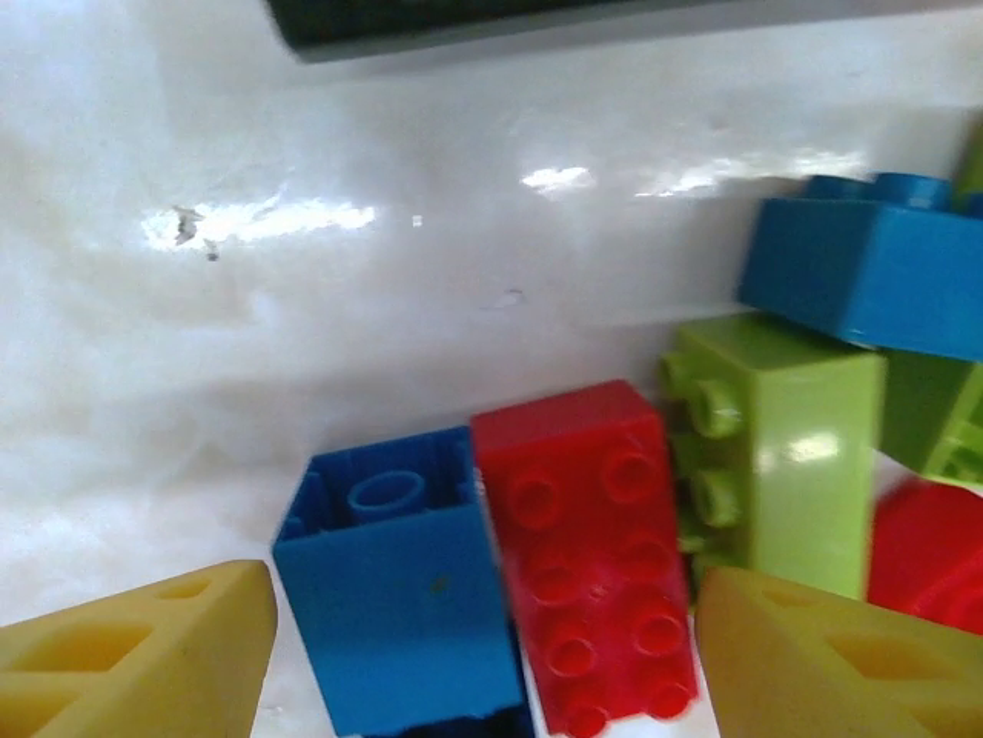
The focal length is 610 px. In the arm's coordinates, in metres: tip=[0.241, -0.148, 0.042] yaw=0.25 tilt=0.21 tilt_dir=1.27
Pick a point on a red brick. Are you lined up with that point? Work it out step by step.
Red brick: pixel (592, 538)
Where the gripper would land: (486, 594)
Error right in the picture: about 0.019 m
Error up in the picture: about 0.002 m
Picture right, in the arm's axes = (cos(yaw), sin(yaw)) = (cos(0.25), sin(0.25)) = (0.969, 0.247)
Picture up, in the arm's axes = (-sin(yaw), cos(yaw)) = (-0.247, 0.969)
Move = error right * picture right + error up * picture up = 0.019 * (0.969, 0.247) + 0.002 * (-0.247, 0.969) = (0.018, 0.007) m
New position = tip + move = (0.241, -0.148) + (0.018, 0.007) = (0.259, -0.141) m
Length of the move = sqrt(0.018^2 + 0.007^2) = 0.019 m
Lined up (within 0.02 m)? 0.019 < 0.02, so yes
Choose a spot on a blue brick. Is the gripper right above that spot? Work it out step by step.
Blue brick: pixel (407, 601)
Where the gripper would land: (486, 594)
Error right in the picture: about -0.012 m
Error up in the picture: about 0.000 m
Picture right, in the arm's axes = (cos(yaw), sin(yaw)) = (cos(0.25), sin(0.25)) = (0.969, 0.247)
Picture up, in the arm's axes = (-sin(yaw), cos(yaw)) = (-0.247, 0.969)
Move = error right * picture right + error up * picture up = -0.012 * (0.969, 0.247) + 0.000 * (-0.247, 0.969) = (-0.012, -0.003) m
New position = tip + move = (0.241, -0.148) + (-0.012, -0.003) = (0.229, -0.151) m
Length of the move = sqrt((-0.012)^2 + (-0.003)^2) = 0.012 m
Lined up (within 0.02 m)? 0.012 < 0.02, so yes
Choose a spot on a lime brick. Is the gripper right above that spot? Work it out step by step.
Lime brick: pixel (784, 446)
Where the gripper would land: (486, 594)
Error right in the picture: about 0.045 m
Error up in the picture: about 0.025 m
Picture right, in the arm's axes = (cos(yaw), sin(yaw)) = (cos(0.25), sin(0.25)) = (0.969, 0.247)
Picture up, in the arm's axes = (-sin(yaw), cos(yaw)) = (-0.247, 0.969)
Move = error right * picture right + error up * picture up = 0.045 * (0.969, 0.247) + 0.025 * (-0.247, 0.969) = (0.037, 0.035) m
New position = tip + move = (0.241, -0.148) + (0.037, 0.035) = (0.278, -0.113) m
Length of the move = sqrt(0.037^2 + 0.035^2) = 0.051 m
Lined up (within 0.02 m)? 0.051 >= 0.02, so no
